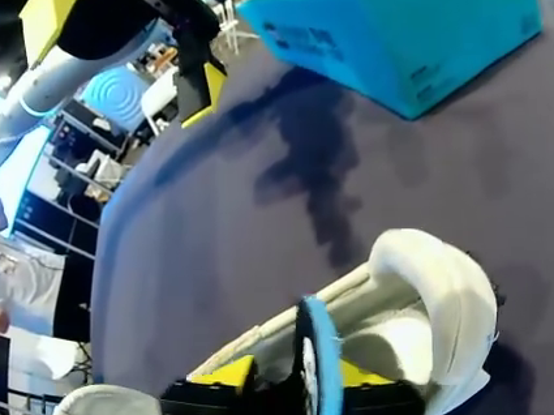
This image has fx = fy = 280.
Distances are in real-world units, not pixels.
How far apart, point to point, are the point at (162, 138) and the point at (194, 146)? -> They're about 25.1 centimetres apart.
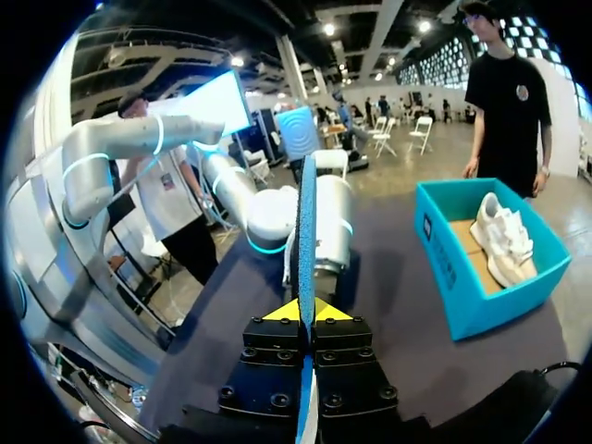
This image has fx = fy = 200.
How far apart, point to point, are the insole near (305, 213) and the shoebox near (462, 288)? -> They're about 29.4 centimetres apart.
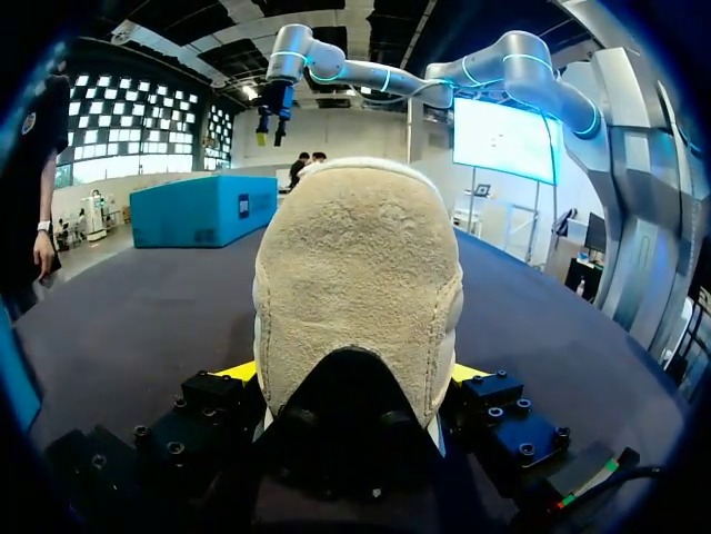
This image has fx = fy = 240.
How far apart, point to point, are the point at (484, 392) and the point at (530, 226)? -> They're about 363.5 centimetres apart.
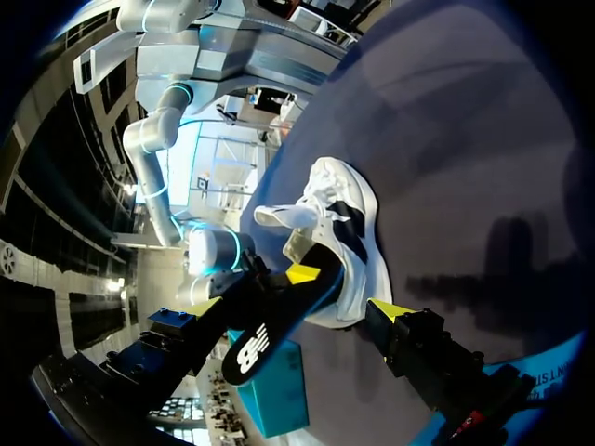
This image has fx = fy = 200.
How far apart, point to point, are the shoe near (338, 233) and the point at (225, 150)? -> They're about 363.2 centimetres apart.
